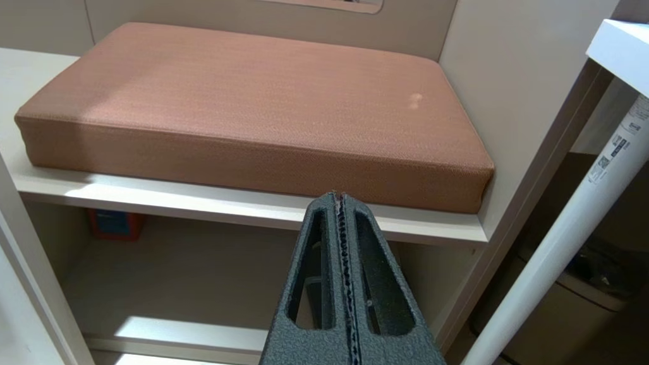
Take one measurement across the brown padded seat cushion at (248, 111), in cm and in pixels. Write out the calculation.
True size ≈ 65.9 cm
Opposite edges: (41, 89), (478, 136)
Size in the image = sqrt((478 - 41)^2 + (136 - 89)^2) = 440 px
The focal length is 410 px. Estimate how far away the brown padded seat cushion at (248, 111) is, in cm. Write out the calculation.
Distance from the camera = focal length * true size / size in the image = 410 * 65.9 / 440 = 61.4 cm
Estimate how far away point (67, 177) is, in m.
0.598
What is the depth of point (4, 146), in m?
0.634
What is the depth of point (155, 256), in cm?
95.3
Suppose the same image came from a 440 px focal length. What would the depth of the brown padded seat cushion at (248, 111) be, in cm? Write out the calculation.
Distance from the camera = focal length * true size / size in the image = 440 * 65.9 / 440 = 65.9 cm
